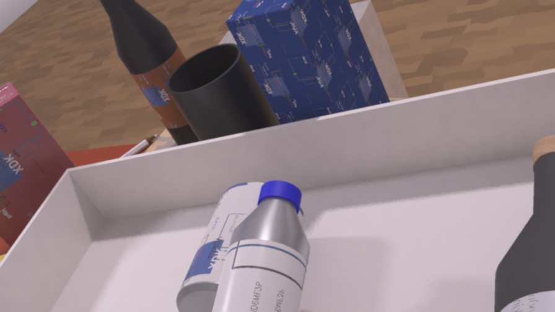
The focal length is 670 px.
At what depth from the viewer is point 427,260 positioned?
49.0 centimetres

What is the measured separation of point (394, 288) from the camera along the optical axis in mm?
483

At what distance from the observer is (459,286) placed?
459mm

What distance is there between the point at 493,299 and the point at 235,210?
19.6cm

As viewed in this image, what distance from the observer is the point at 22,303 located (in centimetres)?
61.6

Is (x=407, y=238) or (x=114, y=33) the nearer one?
(x=407, y=238)

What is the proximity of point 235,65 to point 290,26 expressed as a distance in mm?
117

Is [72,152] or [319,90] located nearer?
[319,90]

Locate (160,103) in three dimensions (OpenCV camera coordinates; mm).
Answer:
(-127, -57, 724)

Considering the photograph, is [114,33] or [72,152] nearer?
[114,33]

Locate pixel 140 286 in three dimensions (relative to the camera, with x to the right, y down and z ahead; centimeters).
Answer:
(-12.5, 12.0, 61.2)

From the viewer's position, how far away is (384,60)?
6.837 feet

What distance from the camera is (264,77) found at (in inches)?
22.96

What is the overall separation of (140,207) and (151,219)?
0.021m

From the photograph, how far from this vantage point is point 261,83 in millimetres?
590

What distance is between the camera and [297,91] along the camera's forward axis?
1.899 feet

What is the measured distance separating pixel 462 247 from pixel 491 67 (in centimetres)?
185.5
